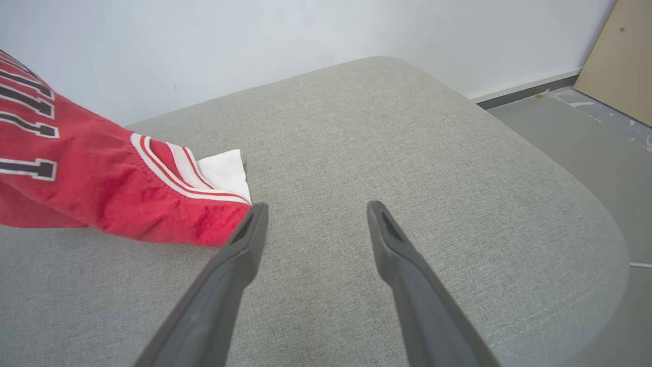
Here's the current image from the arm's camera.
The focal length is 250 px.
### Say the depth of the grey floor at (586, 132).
Roughly 72.9 cm from the viewpoint.

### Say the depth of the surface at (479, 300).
Roughly 18.8 cm from the viewpoint.

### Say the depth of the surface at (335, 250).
Roughly 21.8 cm from the viewpoint.

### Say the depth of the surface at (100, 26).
Roughly 46.0 cm from the viewpoint.

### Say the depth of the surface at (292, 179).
Roughly 27.1 cm from the viewpoint.

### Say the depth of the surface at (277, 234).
Roughly 23.3 cm from the viewpoint.

